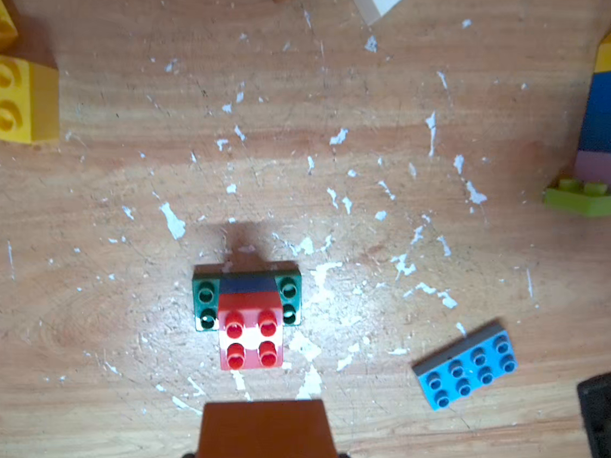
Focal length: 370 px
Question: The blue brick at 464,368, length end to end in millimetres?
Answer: 64 mm

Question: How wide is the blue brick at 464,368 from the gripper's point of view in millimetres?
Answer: 35 mm

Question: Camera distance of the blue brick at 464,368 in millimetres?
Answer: 241 mm

